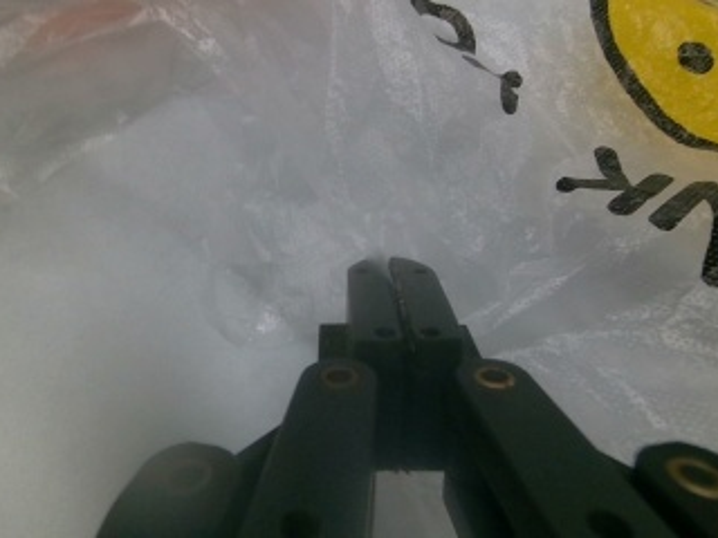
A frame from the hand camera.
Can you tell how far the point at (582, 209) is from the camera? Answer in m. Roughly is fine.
0.14
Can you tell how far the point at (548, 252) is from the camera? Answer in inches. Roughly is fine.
5
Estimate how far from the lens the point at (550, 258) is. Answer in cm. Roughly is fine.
13
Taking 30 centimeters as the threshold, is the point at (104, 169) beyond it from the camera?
nope
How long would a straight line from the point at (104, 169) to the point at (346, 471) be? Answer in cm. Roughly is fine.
16
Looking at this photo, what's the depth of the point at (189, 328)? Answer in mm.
132
